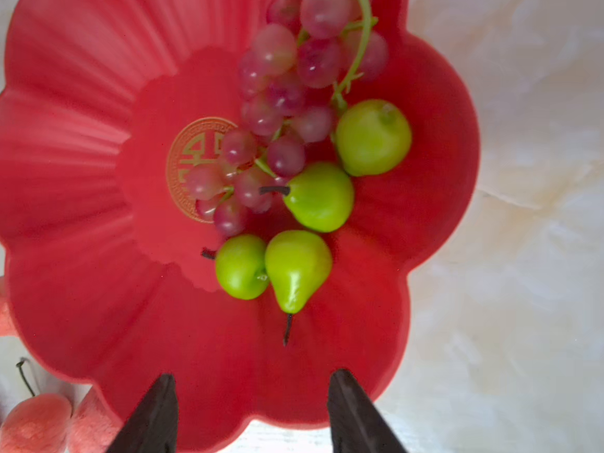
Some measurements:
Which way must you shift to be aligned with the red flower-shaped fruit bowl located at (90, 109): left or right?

left

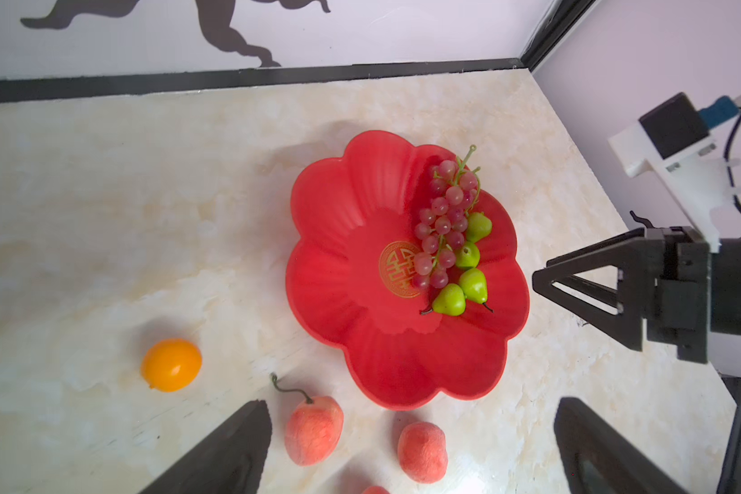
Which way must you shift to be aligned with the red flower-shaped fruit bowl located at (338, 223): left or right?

left

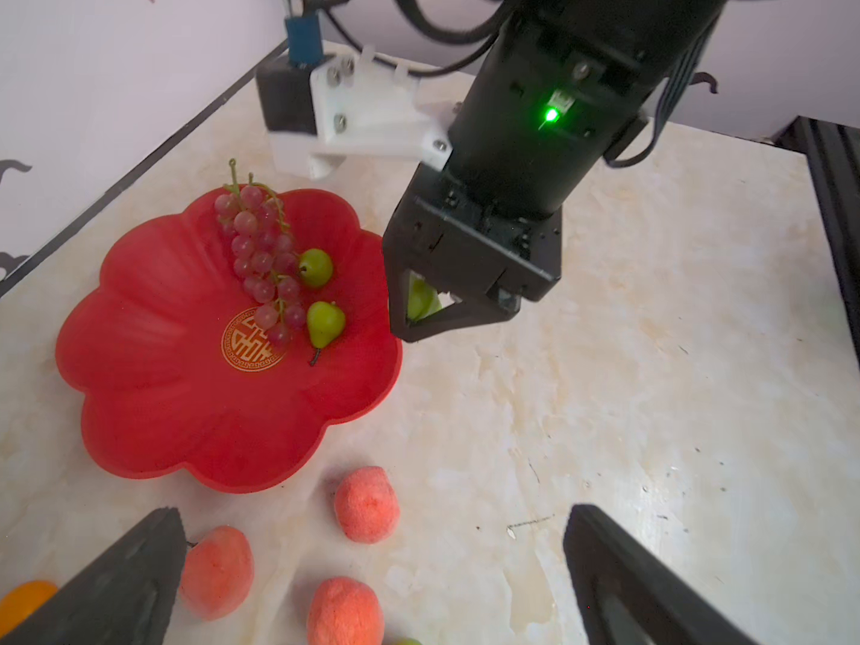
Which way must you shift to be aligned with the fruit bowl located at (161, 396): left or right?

left

